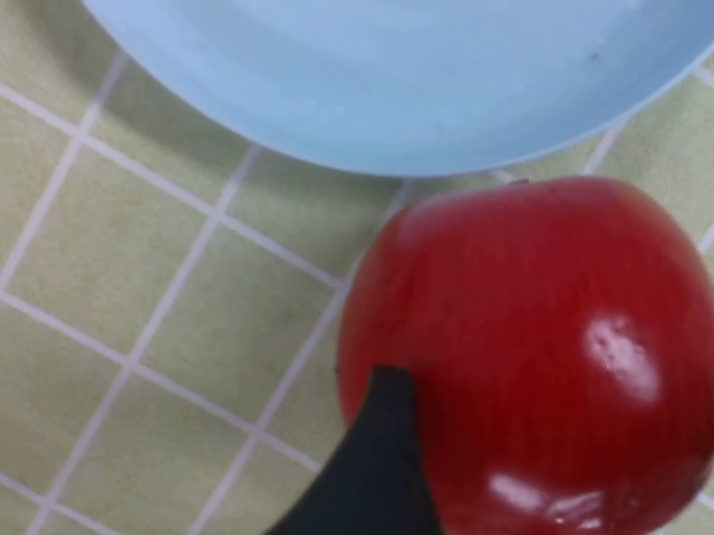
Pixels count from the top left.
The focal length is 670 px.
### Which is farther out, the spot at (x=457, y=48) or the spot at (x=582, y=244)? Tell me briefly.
It would be the spot at (x=457, y=48).

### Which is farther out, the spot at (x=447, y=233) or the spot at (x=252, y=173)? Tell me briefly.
It would be the spot at (x=252, y=173).

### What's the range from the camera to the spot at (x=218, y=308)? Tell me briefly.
Depth: 0.182 metres.

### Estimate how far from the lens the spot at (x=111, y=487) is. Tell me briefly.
Its depth is about 0.191 metres.

